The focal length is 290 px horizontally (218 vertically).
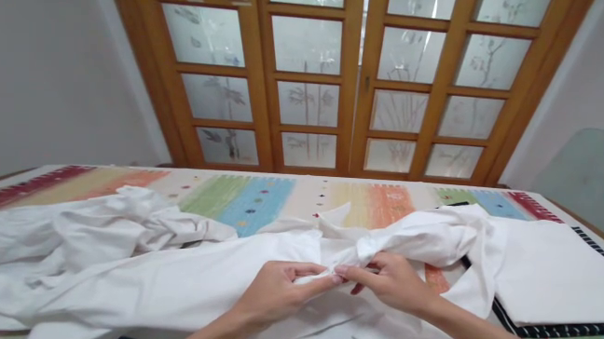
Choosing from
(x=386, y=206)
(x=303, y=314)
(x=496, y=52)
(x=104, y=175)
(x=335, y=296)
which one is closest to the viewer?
(x=303, y=314)

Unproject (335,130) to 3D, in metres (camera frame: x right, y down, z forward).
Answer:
(0.265, -0.365, 2.213)

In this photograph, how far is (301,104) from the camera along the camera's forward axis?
7.147 feet

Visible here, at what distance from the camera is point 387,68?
1.972 m

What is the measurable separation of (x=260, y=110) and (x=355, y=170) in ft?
2.952

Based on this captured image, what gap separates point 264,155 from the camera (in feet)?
8.102

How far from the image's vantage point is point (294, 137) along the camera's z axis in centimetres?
234.0

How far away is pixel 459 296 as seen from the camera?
1.138ft

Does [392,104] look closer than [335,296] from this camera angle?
No

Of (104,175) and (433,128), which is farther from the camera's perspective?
(433,128)

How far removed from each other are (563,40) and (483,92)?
1.706ft

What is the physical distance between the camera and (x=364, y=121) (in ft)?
6.982

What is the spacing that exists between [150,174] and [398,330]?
0.833 m

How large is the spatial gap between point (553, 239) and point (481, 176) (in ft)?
6.450

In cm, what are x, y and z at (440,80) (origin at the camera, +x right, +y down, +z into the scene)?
(92.6, -77.6, 194.0)

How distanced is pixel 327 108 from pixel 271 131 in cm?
46.4

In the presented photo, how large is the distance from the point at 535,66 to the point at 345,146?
54.67 inches

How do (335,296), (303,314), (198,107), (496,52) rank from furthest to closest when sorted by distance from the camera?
1. (198,107)
2. (496,52)
3. (335,296)
4. (303,314)

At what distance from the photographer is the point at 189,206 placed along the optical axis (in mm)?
694

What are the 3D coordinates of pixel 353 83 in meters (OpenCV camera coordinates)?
(0.356, -0.726, 2.013)

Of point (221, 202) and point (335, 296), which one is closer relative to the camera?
point (335, 296)

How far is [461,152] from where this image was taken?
214.3 centimetres

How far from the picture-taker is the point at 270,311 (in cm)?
27.0
